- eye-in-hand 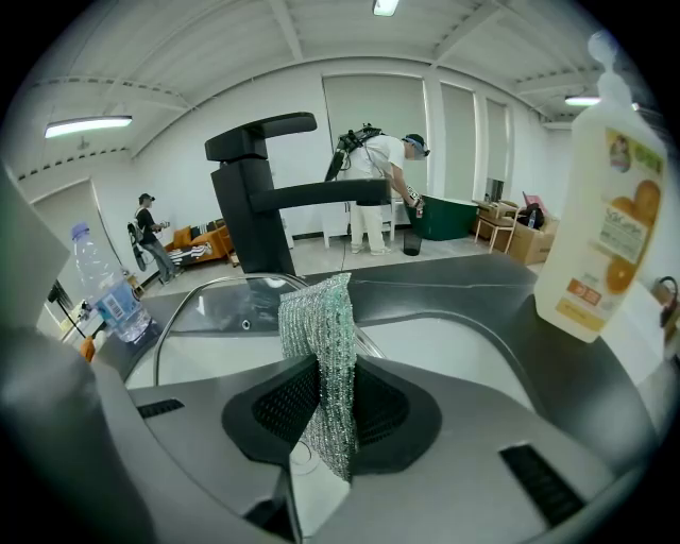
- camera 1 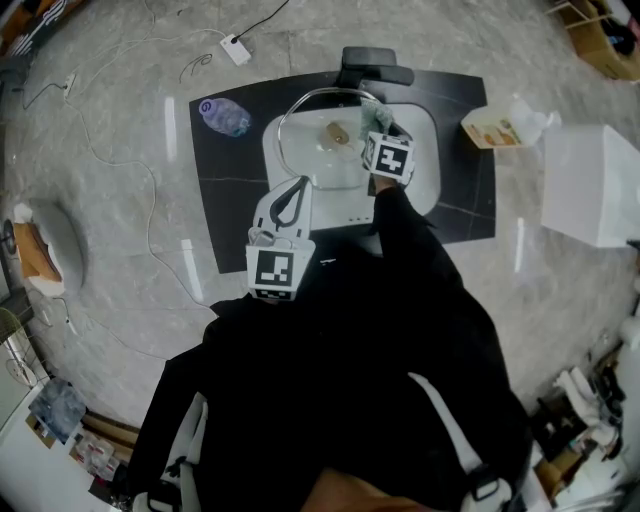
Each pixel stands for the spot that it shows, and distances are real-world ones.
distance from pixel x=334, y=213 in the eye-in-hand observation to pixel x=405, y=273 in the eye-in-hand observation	194.6 cm
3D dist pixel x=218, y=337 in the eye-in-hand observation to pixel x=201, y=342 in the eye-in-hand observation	3.5 cm
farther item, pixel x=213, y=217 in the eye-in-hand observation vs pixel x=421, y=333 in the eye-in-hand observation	pixel x=213, y=217 in the eye-in-hand observation
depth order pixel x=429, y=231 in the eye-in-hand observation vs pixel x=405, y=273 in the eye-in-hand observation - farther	pixel x=429, y=231 in the eye-in-hand observation
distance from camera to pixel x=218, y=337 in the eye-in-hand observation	15.9 cm
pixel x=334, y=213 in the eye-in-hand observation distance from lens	197.8 cm
